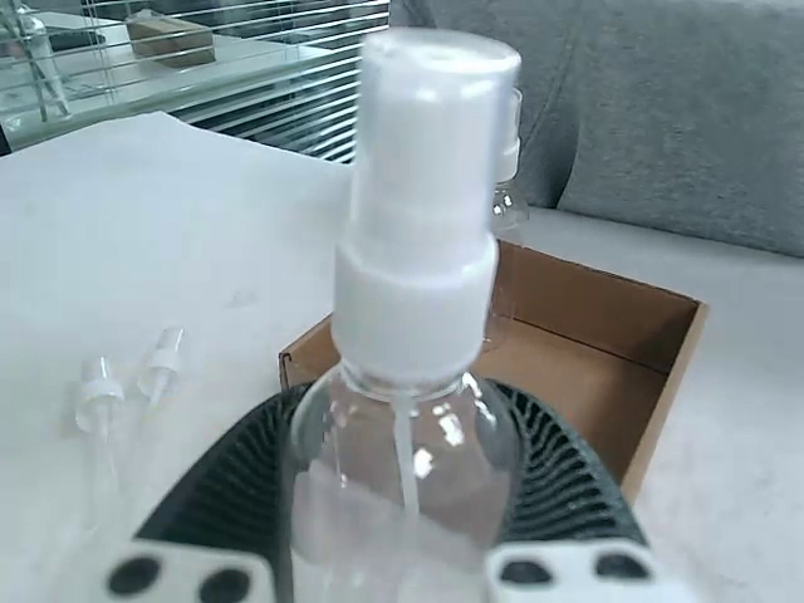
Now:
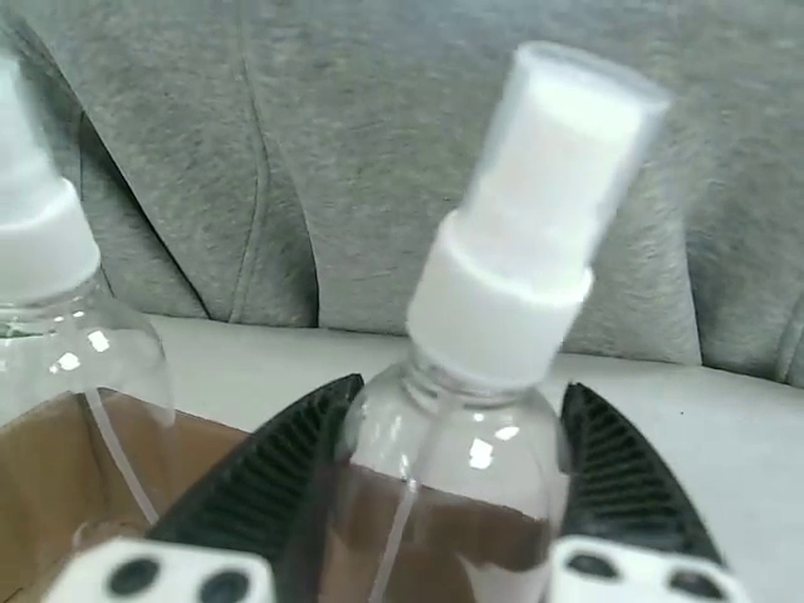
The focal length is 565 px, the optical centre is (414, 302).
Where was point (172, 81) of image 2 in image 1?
[508, 42]
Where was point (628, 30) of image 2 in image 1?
out of view
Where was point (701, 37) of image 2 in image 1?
out of view
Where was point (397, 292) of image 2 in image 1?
[623, 192]
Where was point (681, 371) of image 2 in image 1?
out of view
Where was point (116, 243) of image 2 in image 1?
hidden
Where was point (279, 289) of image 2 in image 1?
[536, 183]
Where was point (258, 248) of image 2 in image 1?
[530, 153]
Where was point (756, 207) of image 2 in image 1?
out of view
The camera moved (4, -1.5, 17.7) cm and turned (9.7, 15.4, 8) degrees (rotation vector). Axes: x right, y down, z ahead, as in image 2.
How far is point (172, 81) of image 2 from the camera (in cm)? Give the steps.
Match in image 1: (508, 42)
Lens distortion: small
With the camera's turn undone = (508, 42) rotated by (-9.7, -15.4, -8) degrees = (326, 151)
Parallax in x = 326 − 172 = 154 px
Pixels from centre = 326 − 414 = -88 px
Depth = (focal length × move right − pixels from centre × move ahead) ÷ parallax = (565 × 4 − (-88) × 17.7) ÷ 154 = (2260 − (-1557.6)) ÷ 154 = 3817.6 ÷ 154 = 24.8 cm
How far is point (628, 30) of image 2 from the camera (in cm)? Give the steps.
Match in image 1: out of view, so can't triangulate
Estimated depth ≈ 18.3 cm
